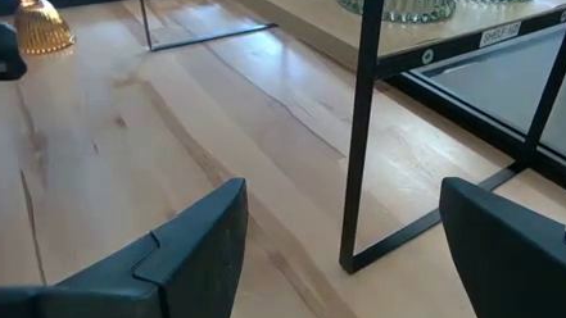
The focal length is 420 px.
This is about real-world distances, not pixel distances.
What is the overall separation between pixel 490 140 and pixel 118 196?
0.324 metres

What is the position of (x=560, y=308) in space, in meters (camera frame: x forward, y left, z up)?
(0.062, -0.043, -0.023)

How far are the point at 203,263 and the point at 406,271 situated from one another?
22.2cm

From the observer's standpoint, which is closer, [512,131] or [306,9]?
[306,9]

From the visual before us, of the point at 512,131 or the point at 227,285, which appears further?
the point at 512,131

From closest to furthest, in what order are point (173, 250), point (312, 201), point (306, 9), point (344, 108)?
point (173, 250)
point (306, 9)
point (312, 201)
point (344, 108)

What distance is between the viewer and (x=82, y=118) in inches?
16.08

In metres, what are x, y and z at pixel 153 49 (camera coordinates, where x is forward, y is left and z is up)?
(0.534, 0.163, 0.140)

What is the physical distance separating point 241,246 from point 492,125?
1.126ft

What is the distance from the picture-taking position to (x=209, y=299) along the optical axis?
8.0 cm

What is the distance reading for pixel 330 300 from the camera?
25.4cm

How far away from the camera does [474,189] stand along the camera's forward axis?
95 mm

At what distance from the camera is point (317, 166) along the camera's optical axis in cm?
35.4

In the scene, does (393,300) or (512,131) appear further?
(512,131)

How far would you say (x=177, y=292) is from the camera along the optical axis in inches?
2.57

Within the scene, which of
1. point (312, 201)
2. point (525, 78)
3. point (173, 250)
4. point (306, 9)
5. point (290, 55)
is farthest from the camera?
point (525, 78)

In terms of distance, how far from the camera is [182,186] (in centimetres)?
33.4

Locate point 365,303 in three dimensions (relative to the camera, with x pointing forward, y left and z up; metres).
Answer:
(0.252, -0.049, -0.086)

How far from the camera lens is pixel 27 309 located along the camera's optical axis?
0.037m

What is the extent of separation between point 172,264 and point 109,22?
0.633m

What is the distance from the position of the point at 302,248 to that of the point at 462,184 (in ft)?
0.644

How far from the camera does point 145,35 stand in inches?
22.28

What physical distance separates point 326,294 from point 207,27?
45.8cm
